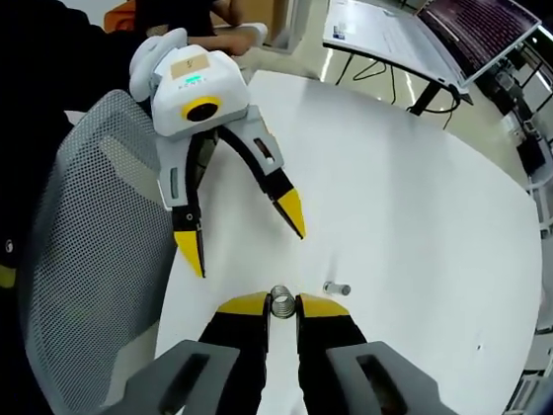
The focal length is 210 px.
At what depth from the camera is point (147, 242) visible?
0.752 ft

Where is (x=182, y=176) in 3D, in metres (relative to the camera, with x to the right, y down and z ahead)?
(-0.081, -0.026, 0.165)

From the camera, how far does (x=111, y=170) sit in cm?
16.5

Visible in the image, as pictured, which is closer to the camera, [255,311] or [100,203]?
[255,311]

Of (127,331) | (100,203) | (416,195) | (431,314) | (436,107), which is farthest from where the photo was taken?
(436,107)

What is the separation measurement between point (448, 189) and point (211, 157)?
1.423 ft

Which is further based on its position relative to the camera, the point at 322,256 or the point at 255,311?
the point at 322,256

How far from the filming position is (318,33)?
1776 millimetres

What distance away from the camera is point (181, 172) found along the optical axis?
16.5 centimetres

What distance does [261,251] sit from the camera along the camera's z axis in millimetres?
254

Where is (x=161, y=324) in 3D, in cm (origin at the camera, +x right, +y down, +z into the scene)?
(-15.1, 15.4, 21.2)

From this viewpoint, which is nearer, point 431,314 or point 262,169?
point 262,169

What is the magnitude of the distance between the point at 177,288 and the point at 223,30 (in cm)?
101.1

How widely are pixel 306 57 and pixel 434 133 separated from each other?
167.9 cm

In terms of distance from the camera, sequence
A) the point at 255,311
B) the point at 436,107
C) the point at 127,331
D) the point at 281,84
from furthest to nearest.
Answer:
the point at 436,107
the point at 281,84
the point at 127,331
the point at 255,311

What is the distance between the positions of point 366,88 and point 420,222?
1371mm

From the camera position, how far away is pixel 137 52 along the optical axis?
9.5 centimetres

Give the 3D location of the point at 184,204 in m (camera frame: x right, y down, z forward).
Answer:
(-0.079, -0.003, 0.167)

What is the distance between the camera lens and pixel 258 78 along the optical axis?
363mm

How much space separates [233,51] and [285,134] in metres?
0.584

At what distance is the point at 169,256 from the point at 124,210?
0.361 feet

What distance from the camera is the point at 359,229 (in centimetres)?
27.0

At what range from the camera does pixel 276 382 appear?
0.196 meters
